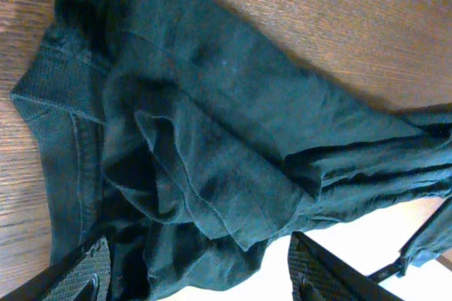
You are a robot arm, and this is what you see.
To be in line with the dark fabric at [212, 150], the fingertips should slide 0.6 cm right.
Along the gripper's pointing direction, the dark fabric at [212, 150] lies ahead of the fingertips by 4.3 cm.
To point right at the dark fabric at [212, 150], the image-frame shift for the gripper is up.
